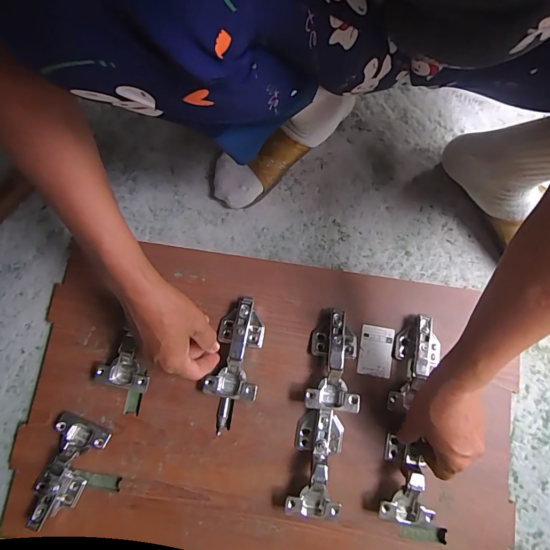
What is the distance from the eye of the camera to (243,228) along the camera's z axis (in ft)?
1.694

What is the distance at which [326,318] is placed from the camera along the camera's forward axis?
0.471 meters

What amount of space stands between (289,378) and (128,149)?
0.384 metres

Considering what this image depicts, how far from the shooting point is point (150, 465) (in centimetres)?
43.3

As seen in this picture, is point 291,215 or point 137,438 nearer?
point 137,438

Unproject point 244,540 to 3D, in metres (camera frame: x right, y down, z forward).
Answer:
(-0.033, 0.289, 0.416)

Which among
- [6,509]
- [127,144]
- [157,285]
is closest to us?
[157,285]

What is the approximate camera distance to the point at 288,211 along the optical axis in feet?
1.708

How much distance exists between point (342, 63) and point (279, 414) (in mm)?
365

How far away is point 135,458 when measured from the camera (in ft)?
1.423

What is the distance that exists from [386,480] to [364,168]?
1.300 ft

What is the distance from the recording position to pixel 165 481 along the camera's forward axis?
0.429 meters

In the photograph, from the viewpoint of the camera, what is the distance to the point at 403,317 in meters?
0.477

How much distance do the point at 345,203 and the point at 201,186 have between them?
0.200m

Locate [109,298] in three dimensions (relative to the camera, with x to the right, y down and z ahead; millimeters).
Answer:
(-206, 30, 474)

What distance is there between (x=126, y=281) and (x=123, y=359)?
15.6 centimetres

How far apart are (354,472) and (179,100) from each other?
1.377 ft

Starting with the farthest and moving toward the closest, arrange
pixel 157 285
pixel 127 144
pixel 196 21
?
pixel 127 144 > pixel 157 285 > pixel 196 21

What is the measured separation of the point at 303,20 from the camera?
0.766 ft

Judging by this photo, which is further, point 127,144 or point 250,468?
point 127,144

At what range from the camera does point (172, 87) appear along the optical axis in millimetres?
206

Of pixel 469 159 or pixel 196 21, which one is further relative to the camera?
pixel 469 159

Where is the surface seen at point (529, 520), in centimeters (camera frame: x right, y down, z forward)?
(29.4, 28.3, 44.0)
